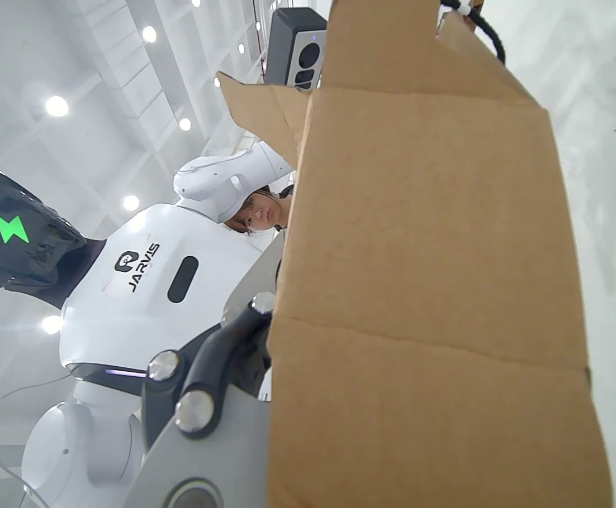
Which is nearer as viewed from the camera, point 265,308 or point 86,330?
point 265,308

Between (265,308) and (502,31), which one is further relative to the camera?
(502,31)

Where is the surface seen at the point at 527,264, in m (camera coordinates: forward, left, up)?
(0.058, -0.049, -0.003)

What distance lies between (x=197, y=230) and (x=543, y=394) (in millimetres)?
432

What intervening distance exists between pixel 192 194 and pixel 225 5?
23.385 ft

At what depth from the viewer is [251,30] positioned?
592.3 centimetres

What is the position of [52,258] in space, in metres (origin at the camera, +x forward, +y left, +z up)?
(0.407, 0.414, -0.010)

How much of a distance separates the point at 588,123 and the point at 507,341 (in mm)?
314

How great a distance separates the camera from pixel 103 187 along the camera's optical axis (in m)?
4.102

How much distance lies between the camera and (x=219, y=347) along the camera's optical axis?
70 millimetres

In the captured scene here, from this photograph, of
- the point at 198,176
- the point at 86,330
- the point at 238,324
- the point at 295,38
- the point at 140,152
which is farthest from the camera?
the point at 140,152

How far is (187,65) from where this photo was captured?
4704mm

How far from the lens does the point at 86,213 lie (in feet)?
12.978

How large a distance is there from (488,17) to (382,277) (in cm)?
57.9

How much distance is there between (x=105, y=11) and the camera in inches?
128.70

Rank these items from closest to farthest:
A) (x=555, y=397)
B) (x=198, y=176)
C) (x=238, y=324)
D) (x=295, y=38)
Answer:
(x=555, y=397), (x=238, y=324), (x=295, y=38), (x=198, y=176)

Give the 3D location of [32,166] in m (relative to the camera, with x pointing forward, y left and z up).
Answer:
(3.228, 3.739, 1.164)

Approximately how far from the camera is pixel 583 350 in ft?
0.168

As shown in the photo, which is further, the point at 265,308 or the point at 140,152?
the point at 140,152

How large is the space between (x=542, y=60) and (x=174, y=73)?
593.5 cm

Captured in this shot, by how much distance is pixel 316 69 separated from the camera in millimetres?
188

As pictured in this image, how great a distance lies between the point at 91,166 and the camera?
391.3 centimetres

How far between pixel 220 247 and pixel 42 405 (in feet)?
16.039
